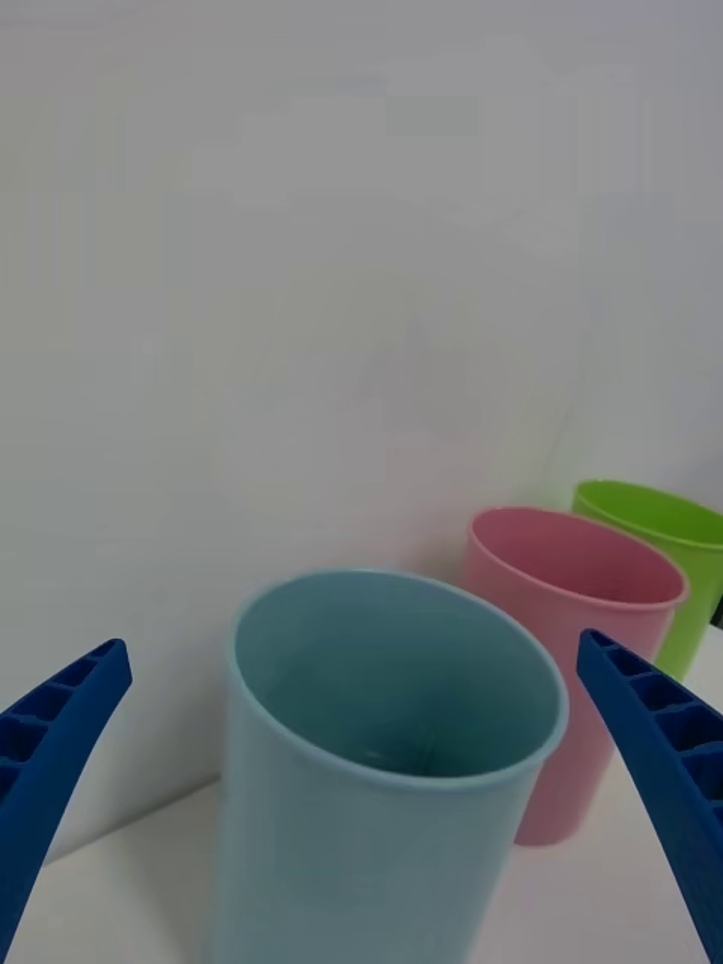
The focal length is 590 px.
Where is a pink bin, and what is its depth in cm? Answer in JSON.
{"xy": [558, 604], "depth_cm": 38.9}
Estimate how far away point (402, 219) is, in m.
0.398
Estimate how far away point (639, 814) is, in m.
0.503
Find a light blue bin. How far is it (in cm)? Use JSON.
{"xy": [452, 708], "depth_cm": 36.6}
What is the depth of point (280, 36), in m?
0.312
